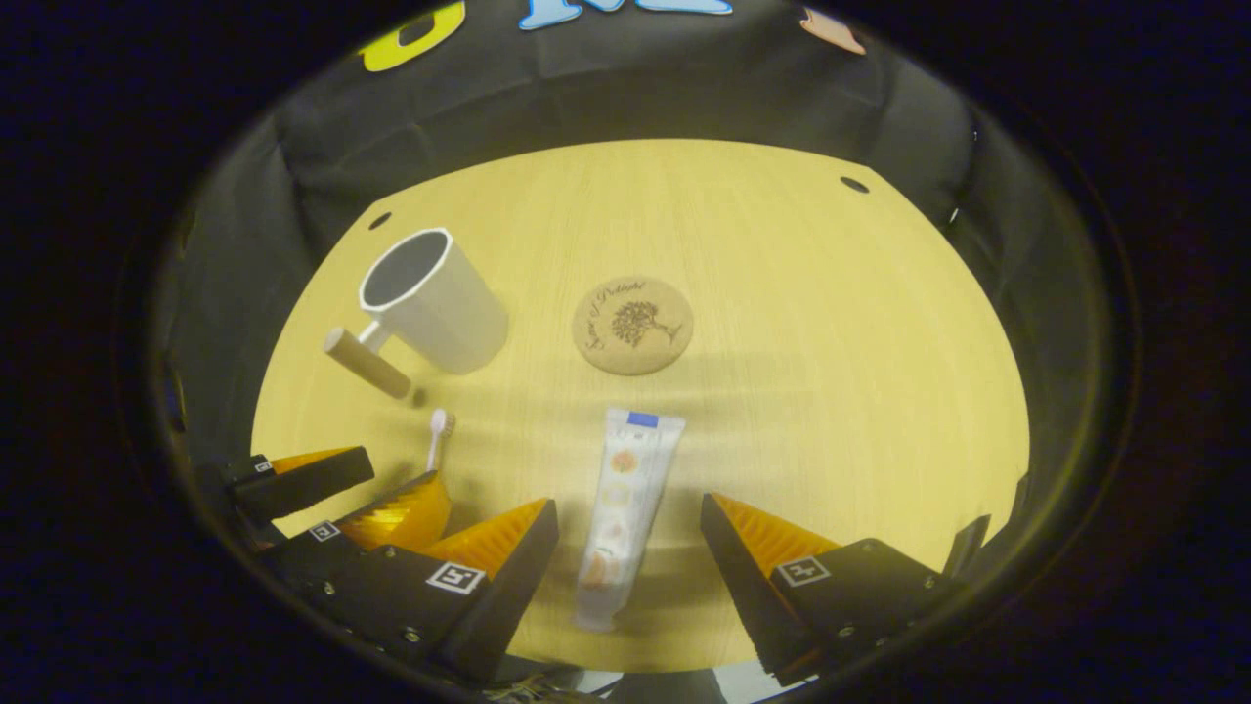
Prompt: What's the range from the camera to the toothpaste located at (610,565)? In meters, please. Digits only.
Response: 0.148

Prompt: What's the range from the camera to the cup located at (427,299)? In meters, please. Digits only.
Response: 0.156

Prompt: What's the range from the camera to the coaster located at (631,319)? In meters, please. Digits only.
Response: 0.247

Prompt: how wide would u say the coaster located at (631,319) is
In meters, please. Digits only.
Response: 0.096

